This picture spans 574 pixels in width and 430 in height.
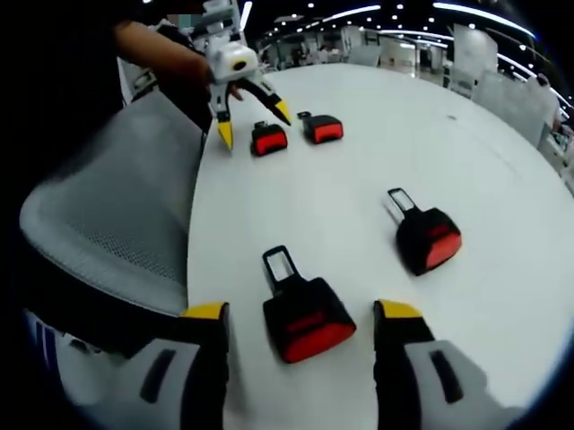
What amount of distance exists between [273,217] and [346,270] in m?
0.090

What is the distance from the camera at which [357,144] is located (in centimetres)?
25.7

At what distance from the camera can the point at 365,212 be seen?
0.578ft

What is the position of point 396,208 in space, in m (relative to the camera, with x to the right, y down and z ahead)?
(0.105, -0.012, 0.173)

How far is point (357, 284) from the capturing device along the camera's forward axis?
134 mm

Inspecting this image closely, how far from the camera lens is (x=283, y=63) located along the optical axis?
4.216 metres

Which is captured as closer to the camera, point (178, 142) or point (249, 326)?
point (249, 326)

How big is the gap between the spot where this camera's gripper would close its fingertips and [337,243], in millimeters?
64

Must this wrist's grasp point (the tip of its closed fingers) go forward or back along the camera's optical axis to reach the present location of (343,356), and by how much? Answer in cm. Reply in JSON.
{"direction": "back", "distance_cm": 2.3}

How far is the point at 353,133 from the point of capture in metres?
0.283

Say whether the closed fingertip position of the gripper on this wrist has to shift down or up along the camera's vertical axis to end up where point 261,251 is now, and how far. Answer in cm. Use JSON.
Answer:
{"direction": "up", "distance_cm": 3.4}

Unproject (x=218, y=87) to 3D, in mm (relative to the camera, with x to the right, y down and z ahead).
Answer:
(-129, -228, 248)

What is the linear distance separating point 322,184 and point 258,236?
0.091 meters

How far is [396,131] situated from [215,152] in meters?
0.337

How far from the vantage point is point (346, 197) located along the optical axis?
0.631ft

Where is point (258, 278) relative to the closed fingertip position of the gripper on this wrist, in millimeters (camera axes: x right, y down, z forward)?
(-33, -13, 26)

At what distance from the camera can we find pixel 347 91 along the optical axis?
1.581ft

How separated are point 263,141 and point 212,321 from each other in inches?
9.39

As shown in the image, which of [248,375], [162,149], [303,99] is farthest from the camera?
[303,99]

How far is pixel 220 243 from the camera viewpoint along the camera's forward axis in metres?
0.182

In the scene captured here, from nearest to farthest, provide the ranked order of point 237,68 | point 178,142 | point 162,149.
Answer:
1. point 237,68
2. point 162,149
3. point 178,142

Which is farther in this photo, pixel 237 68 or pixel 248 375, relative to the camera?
pixel 237 68

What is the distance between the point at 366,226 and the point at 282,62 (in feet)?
20.399

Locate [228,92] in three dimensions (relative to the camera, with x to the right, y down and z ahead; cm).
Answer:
(-11.5, -22.5, 26.4)

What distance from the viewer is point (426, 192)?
7.05 inches

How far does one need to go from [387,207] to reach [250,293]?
152mm
